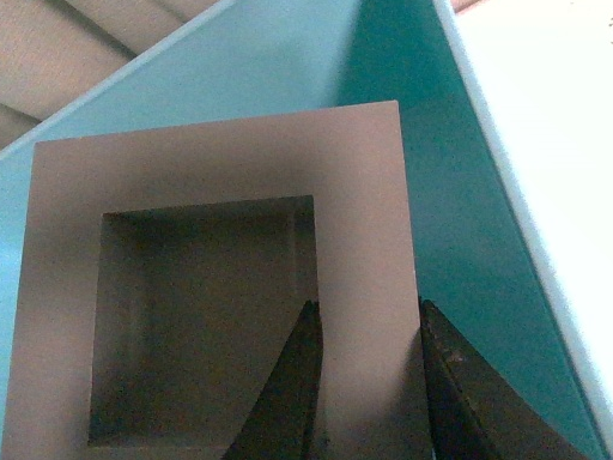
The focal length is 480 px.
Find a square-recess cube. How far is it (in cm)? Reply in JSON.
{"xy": [180, 243], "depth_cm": 11.3}
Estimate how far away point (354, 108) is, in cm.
9.9
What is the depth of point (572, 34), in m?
0.221
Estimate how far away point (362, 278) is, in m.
0.090
